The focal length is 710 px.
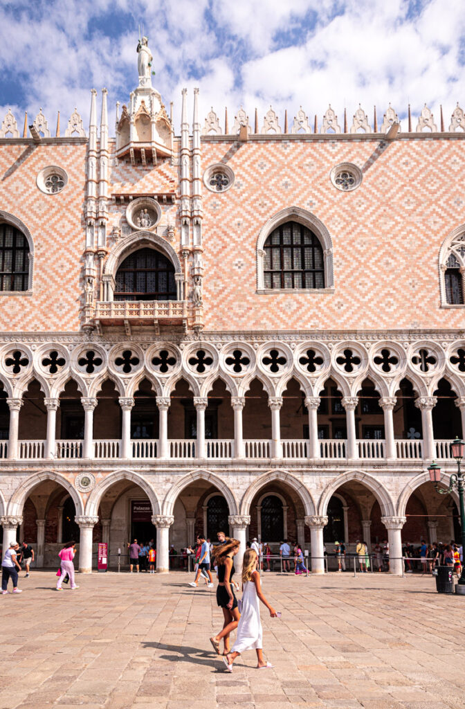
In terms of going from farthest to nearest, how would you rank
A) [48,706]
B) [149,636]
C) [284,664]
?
[149,636] > [284,664] > [48,706]

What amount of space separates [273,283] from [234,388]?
173 inches

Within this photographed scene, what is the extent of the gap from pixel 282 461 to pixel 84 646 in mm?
15664

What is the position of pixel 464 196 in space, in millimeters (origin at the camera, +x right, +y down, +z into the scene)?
(8944, -6065, 27453)

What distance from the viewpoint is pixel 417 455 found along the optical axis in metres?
26.1

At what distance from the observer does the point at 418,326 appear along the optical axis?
26.3 metres

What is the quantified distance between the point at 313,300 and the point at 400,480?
23.7ft

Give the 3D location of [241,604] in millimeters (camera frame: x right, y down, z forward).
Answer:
(110, 3186, 9102)

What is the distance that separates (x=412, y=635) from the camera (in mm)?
11109

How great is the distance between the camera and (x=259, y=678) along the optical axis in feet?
27.2

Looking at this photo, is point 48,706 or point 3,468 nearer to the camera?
point 48,706

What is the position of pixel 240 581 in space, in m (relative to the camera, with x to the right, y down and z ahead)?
(0.23, 6.45, 20.30)

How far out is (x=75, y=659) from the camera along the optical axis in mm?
9258

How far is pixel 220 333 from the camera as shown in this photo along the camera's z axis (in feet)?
86.1

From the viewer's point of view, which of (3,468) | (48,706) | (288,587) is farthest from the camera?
(3,468)

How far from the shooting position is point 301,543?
91.8 ft

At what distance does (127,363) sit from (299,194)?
365 inches

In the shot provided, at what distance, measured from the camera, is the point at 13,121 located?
2856 centimetres

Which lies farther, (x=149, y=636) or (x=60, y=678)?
(x=149, y=636)

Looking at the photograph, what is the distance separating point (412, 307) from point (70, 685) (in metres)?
21.1

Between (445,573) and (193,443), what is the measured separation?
11.1 meters

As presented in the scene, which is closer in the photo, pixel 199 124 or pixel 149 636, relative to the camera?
pixel 149 636

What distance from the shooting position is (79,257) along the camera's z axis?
27094 millimetres
